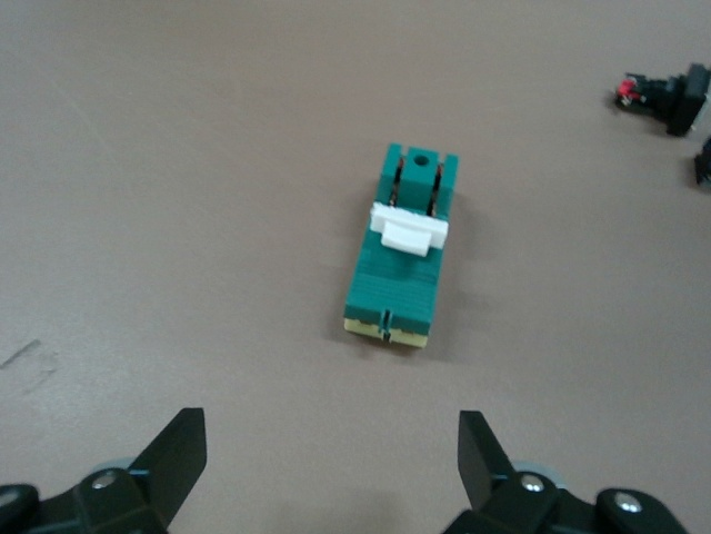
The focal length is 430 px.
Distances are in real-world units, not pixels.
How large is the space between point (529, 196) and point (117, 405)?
0.277 metres

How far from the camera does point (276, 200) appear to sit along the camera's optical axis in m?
0.285

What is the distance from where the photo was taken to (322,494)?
0.189 m

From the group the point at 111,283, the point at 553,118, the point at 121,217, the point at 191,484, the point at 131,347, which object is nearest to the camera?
the point at 191,484

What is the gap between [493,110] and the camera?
0.348 m

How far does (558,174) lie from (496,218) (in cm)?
6.9

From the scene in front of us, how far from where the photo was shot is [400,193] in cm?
23.8

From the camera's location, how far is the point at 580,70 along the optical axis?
0.386 meters

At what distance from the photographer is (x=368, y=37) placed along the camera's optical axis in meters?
0.403

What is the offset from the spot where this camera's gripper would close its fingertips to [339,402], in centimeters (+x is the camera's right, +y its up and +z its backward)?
(0.1, -0.2, -4.8)

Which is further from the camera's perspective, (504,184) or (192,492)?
(504,184)

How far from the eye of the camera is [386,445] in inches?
7.96

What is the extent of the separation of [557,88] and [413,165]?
21.4 cm

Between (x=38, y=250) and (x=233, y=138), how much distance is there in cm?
14.6

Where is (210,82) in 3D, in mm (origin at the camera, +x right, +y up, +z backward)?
(-123, 157, -355)

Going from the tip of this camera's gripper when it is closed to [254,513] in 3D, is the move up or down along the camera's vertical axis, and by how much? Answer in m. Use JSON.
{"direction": "down", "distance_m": 0.042}

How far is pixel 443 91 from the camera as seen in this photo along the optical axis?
14.15 inches

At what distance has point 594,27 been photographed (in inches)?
16.86

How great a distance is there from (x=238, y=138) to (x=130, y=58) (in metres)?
0.149

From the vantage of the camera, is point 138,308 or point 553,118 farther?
point 553,118

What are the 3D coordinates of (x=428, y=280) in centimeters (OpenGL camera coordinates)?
(3.5, -0.5, -21.8)

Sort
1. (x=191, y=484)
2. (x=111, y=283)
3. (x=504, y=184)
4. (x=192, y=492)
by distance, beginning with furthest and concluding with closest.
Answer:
(x=504, y=184), (x=111, y=283), (x=192, y=492), (x=191, y=484)

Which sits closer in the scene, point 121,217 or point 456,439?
point 456,439

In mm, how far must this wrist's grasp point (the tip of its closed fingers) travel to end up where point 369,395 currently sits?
53

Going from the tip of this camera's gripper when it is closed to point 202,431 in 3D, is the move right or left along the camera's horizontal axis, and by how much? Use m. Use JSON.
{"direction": "left", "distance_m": 0.044}

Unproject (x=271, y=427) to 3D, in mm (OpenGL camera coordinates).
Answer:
(-42, -74, -205)

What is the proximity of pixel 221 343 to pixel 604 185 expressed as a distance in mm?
279
